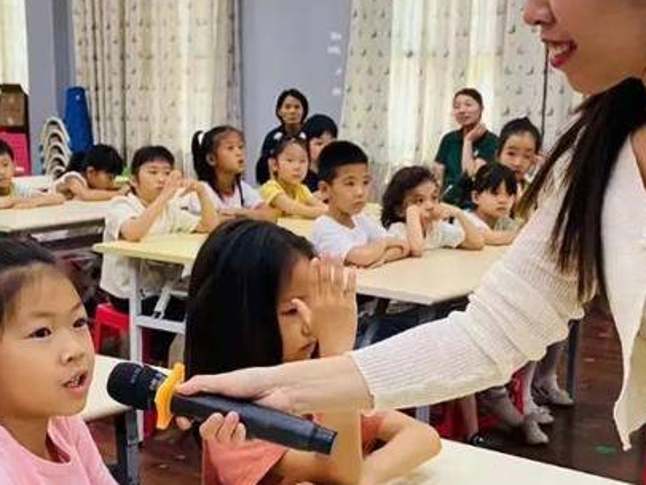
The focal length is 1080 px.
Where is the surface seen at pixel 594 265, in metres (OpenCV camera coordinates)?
(0.27, 0.02, 1.07)

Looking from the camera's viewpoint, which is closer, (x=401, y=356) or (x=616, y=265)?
(x=616, y=265)

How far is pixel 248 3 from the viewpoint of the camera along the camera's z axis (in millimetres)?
7545

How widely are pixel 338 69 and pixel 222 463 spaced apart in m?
5.83

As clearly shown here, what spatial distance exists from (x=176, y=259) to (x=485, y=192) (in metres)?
1.39

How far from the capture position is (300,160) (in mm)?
4907

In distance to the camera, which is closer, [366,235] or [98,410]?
[98,410]

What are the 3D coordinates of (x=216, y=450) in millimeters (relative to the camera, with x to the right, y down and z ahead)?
(-153, 298, 1518)

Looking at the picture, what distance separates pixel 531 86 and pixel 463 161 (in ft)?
2.60

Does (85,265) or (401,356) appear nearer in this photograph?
(401,356)

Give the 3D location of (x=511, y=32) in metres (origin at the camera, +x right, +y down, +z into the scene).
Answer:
(1.04, -1.15, 6.18)

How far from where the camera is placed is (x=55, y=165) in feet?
25.7

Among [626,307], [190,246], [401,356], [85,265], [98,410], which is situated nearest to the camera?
[626,307]

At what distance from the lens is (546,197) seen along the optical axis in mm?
1121

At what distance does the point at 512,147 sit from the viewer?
4653 mm

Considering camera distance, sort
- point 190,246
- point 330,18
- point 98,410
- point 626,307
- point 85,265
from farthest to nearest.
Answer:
point 330,18 → point 85,265 → point 190,246 → point 98,410 → point 626,307

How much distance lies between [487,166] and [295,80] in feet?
9.54

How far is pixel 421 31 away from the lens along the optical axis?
6651mm

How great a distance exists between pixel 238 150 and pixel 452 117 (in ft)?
7.10

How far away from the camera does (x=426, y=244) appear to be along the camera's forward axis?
389 centimetres

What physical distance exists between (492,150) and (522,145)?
0.96 meters

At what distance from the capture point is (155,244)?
12.5 ft

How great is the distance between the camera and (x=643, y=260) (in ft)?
3.13
